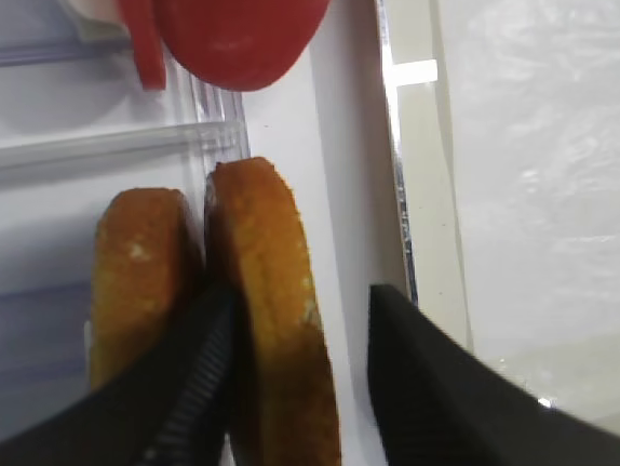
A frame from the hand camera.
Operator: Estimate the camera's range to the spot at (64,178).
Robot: 20 cm
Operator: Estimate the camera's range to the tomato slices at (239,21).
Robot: 15 cm
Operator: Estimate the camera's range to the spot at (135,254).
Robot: 12 cm
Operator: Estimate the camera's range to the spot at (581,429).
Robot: 7 cm
